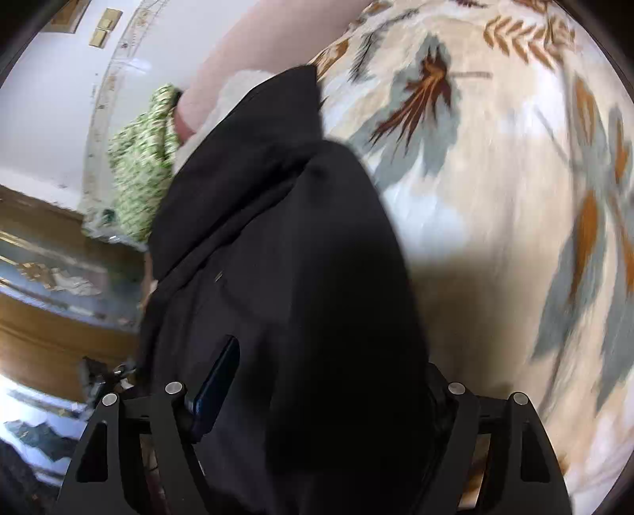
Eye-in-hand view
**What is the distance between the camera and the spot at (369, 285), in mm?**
113 millimetres

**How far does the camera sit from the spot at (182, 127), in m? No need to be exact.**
0.54 metres

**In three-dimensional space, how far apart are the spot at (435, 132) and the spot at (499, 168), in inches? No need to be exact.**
2 inches

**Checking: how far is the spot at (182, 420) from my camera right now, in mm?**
62 millimetres

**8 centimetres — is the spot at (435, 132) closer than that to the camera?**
No

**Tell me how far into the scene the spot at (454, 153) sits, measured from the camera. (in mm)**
115 millimetres

